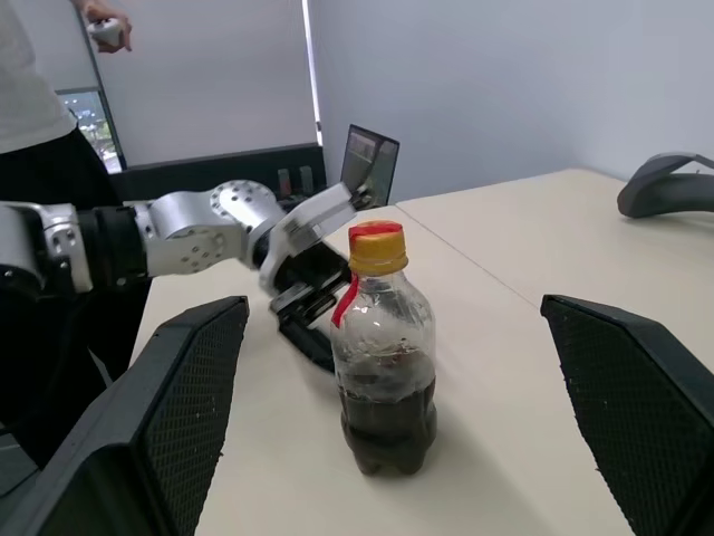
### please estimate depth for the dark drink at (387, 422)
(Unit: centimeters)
25

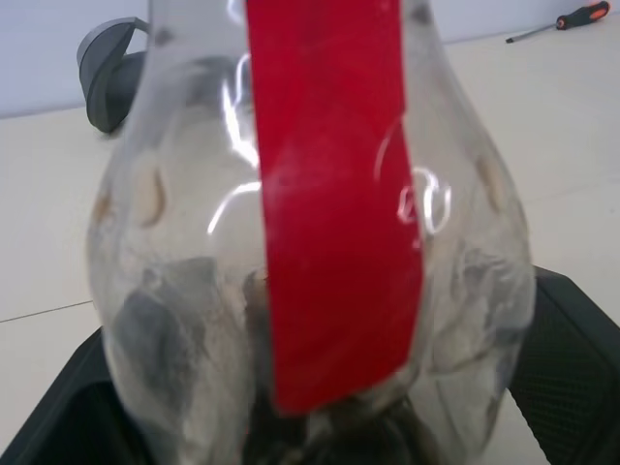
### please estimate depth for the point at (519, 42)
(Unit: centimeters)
51

